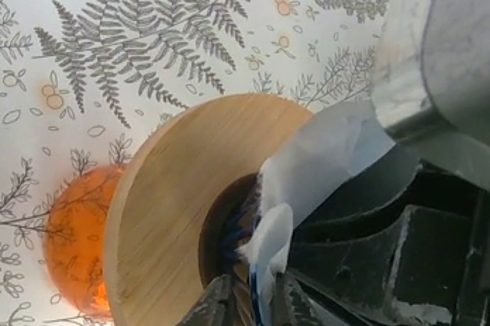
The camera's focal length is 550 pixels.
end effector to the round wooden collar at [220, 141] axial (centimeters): 6.5
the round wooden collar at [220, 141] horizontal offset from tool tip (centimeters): left by 1.1
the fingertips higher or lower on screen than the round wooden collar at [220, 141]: lower
